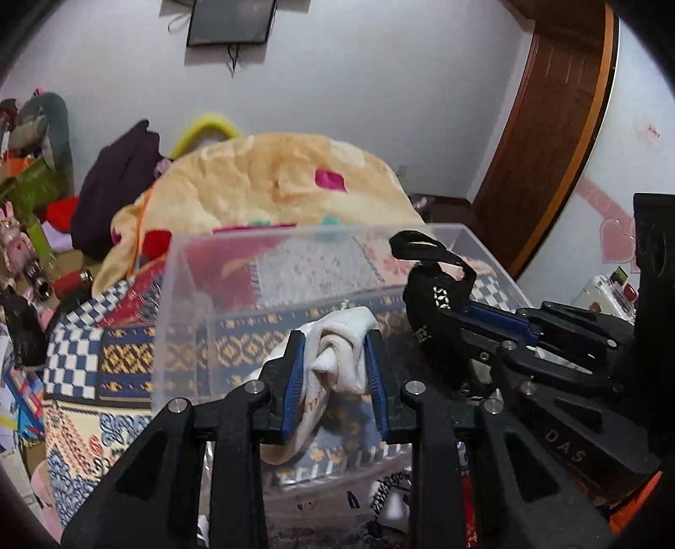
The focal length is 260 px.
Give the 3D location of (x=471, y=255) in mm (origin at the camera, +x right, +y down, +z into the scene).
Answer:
(128, -16, 224)

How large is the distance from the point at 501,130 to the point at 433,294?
2355mm

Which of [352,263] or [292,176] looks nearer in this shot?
[352,263]

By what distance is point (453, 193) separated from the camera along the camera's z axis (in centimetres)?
209.4

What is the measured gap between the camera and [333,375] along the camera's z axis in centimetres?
10.1

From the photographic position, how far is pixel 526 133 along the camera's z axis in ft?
4.658

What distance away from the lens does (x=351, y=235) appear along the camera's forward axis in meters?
0.197

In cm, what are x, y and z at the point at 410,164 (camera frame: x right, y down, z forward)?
(52.8, -79.1, 172.3)

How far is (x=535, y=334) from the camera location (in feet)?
0.350

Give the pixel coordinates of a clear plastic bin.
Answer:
(177, 296)

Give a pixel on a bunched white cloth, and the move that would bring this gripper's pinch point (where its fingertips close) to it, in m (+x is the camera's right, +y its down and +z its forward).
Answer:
[338,351], offset (0.000, -0.002, -0.027)

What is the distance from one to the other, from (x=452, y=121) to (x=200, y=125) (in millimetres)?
1666

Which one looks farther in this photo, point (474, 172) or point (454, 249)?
point (474, 172)

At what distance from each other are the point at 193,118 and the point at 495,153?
2266 millimetres

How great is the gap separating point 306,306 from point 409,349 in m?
0.095

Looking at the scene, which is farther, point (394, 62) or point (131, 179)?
point (394, 62)

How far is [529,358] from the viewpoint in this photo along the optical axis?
80 mm

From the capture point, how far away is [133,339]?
0.162 meters

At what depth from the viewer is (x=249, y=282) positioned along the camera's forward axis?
0.196 meters
